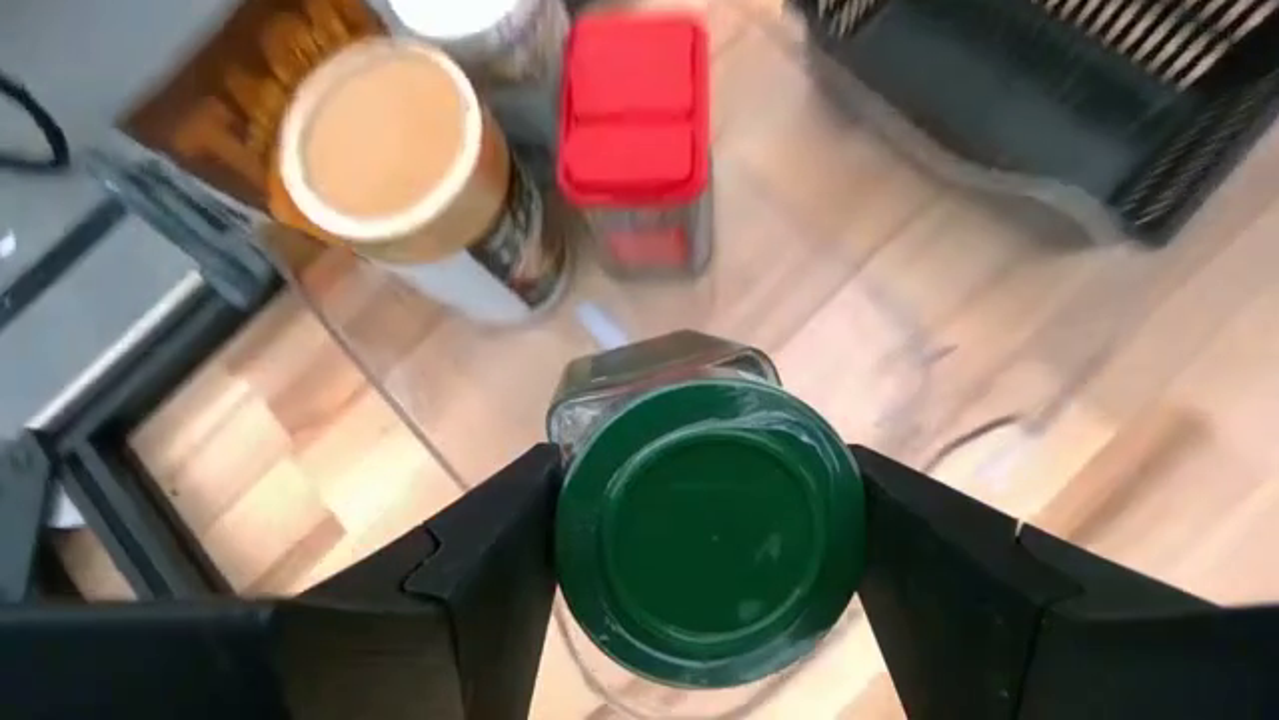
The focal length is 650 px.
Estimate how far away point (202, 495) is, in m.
0.29
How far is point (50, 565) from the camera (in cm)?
27.5
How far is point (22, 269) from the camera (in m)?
0.32
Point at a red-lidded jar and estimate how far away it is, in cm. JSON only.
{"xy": [636, 61], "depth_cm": 20.3}
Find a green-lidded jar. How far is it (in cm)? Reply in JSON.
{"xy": [712, 517], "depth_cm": 8.7}
